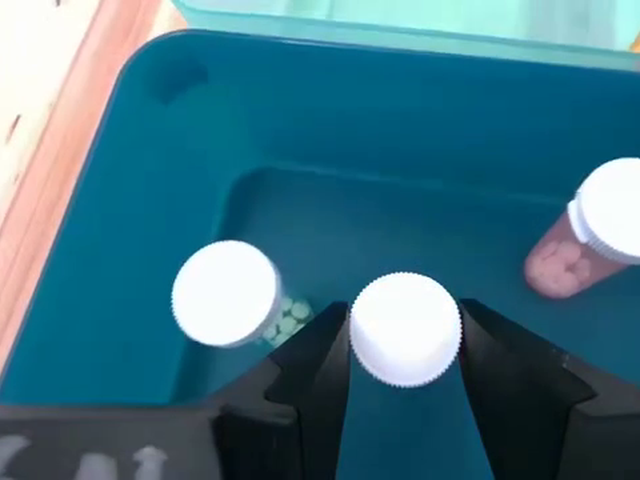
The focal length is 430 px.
Of point <215, 198> and point <364, 420>, the one nearer the lens is point <364, 420>.
The distance between the camera and point <71, 80> comes out to 221 mm.
Seen from the camera, point <462, 22> lies further off than point <210, 322> by about 92 mm.
The segment joining point <71, 80> and point <462, 22> has a length of 189 mm.
The estimated distance from point <122, 274> to point <364, 420> is 93 mm.
Measured from the camera, point <122, 274> is 137 mm away.
